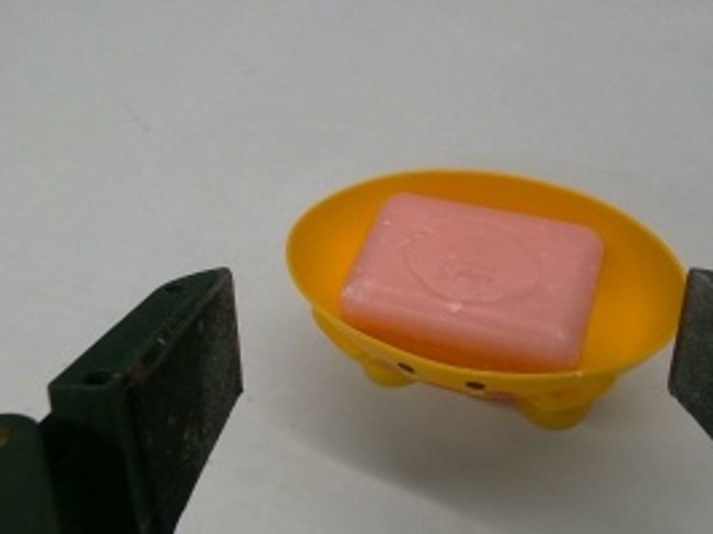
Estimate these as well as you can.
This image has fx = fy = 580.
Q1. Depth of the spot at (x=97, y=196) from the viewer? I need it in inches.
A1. Around 12.8 in.

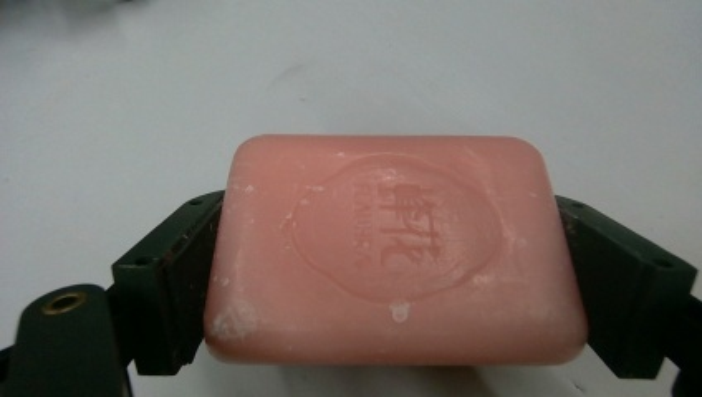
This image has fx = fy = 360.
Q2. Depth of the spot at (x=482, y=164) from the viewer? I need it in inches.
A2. Around 3.2 in.

